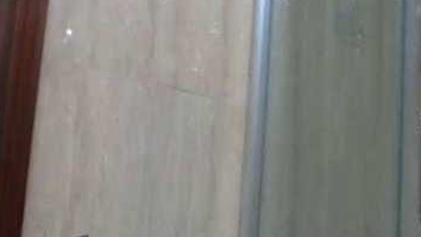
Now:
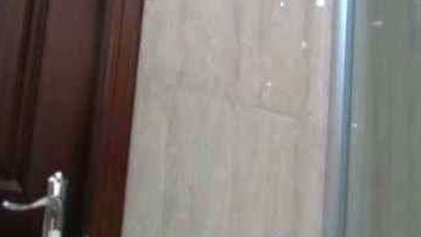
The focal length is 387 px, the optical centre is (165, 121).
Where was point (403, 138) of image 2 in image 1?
[323, 121]
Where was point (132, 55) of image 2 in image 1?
[39, 34]
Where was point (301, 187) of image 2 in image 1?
[216, 167]
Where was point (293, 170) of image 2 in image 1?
[208, 151]
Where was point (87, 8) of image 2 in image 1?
out of view
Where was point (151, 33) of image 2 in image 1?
[61, 13]
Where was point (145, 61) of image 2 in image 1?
[54, 40]
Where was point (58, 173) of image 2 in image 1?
out of view
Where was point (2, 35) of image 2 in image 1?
out of view
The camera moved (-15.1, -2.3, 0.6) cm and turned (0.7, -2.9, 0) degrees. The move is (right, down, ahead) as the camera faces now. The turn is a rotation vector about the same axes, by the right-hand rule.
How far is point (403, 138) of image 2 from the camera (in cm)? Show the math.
In image 1: (323, 121)
Lens distortion: small
Without the rotation = (323, 121) rotated by (-0.7, 2.9, 0) degrees = (346, 126)
Disparity in x = 346 - 403 = -57 px
Pixels from centre = 346 - 165 = 181 px
Depth = (focal length * move right - pixels from centre * move ahead) / disparity = (387 * (-15.1) - 181 * 0.6) / (-57) = (-5843.7 - 108.6) / (-57) = -5952.3 / (-57) = 104.4 cm
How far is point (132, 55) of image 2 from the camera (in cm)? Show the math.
In image 1: (39, 34)
Lens distortion: small, but non-square pixels can throw off triangulation
Estimated depth ~ 78.7 cm
